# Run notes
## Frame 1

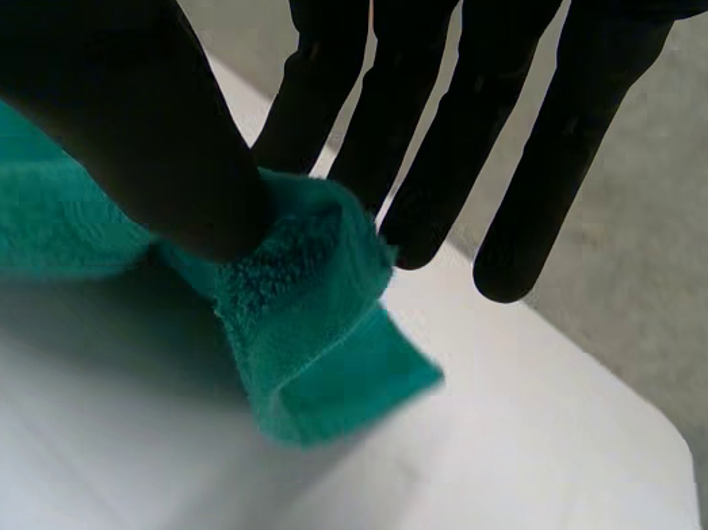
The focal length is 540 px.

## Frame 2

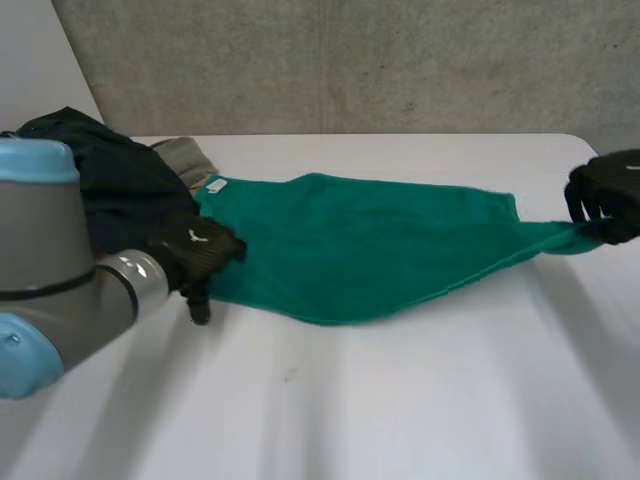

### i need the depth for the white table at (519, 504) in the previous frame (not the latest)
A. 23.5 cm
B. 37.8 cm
B.

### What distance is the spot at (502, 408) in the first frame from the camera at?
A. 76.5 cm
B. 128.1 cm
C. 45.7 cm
C.

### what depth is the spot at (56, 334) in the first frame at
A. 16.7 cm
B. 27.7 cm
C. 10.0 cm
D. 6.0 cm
B.

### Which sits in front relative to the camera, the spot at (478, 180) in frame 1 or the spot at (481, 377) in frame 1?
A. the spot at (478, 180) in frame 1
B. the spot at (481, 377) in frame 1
B.

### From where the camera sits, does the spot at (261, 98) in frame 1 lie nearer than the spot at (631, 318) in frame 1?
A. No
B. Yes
A.

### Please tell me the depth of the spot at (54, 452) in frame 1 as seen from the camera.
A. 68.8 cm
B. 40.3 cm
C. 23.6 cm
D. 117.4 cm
C.

